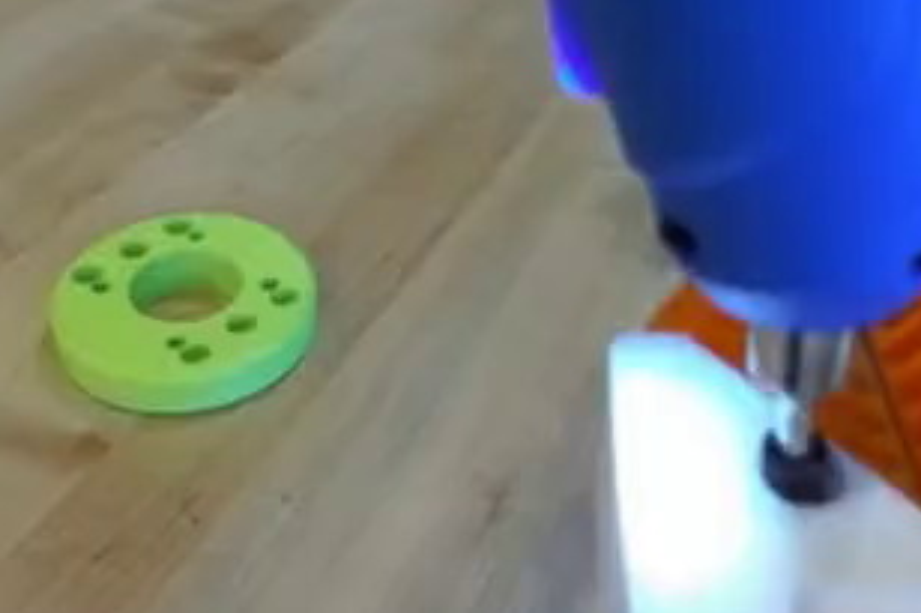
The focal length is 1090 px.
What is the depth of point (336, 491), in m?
0.35
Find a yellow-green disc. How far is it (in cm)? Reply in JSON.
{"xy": [186, 294], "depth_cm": 40.3}
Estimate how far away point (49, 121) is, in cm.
49.3
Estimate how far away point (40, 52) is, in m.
0.54
